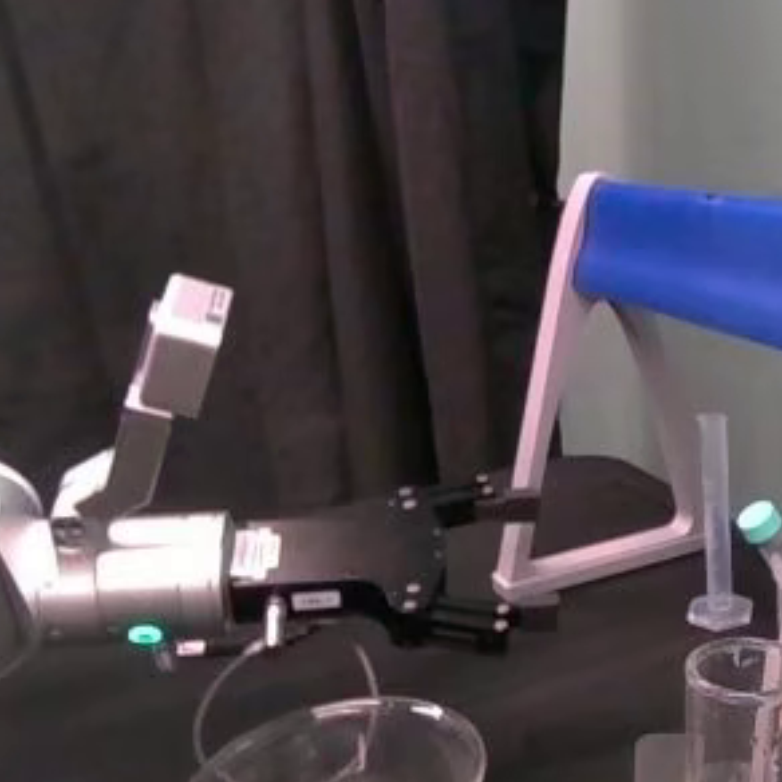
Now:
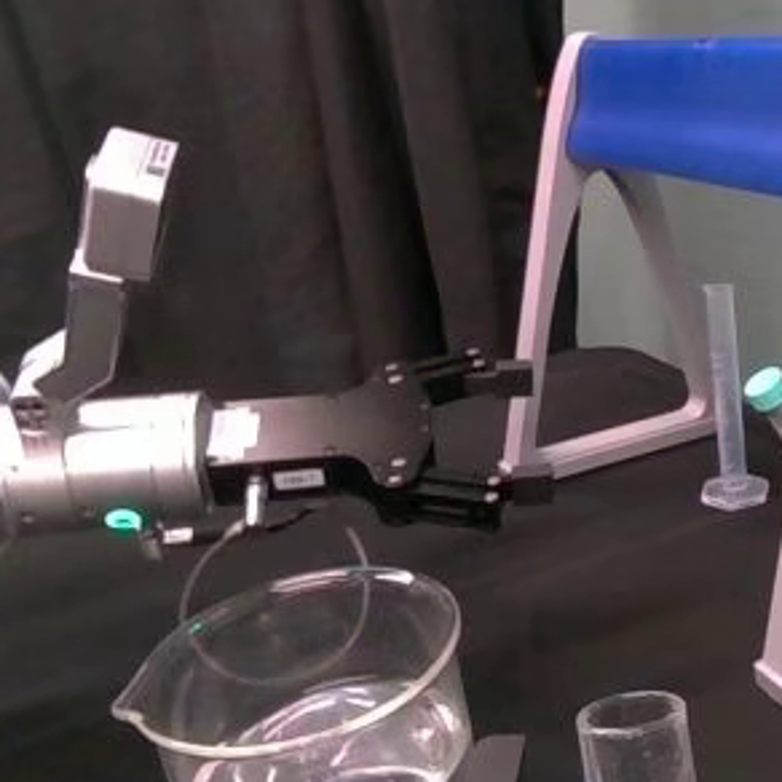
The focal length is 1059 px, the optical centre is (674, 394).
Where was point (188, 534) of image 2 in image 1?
[201, 646]
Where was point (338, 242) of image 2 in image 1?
[332, 338]
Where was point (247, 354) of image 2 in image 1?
[235, 445]
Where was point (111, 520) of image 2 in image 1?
[133, 635]
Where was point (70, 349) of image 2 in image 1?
[114, 475]
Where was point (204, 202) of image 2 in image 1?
hidden
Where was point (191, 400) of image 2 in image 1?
[218, 521]
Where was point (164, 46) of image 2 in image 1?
[174, 144]
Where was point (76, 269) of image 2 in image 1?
[131, 403]
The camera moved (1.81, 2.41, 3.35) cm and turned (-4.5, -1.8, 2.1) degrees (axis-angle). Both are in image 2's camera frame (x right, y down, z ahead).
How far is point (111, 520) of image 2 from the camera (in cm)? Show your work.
Same point in image 1: (133, 635)
Lens distortion: small
Corrected for the turn = (133, 635) rotated by (4.5, 1.8, -2.1) degrees = (189, 564)
Disparity in x = 189 - 111 = 78 px
Pixels from centre = 189 - 674 = -485 px
Depth = (focal length × move right - pixels from centre × move ahead) / disparity = (1059 × 1.81 - (-485) × 3.35) / 78 = (1916.79 - (-1624.75)) / 78 = 3541.54 / 78 = 45.4 cm
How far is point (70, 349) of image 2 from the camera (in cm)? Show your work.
Same point in image 1: (114, 475)
Lens distortion: small
Corrected for the turn = (114, 475) rotated by (4.5, 1.8, -2.1) degrees = (160, 411)
Disparity in x = 160 - 70 = 90 px
Pixels from centre = 160 - 674 = -514 px
Depth = (focal length × move right - pixels from centre × move ahead) / disparity = (1059 × 1.81 - (-514) × 3.35) / 90 = (1916.79 - (-1721.9)) / 90 = 3638.69 / 90 = 40.4 cm
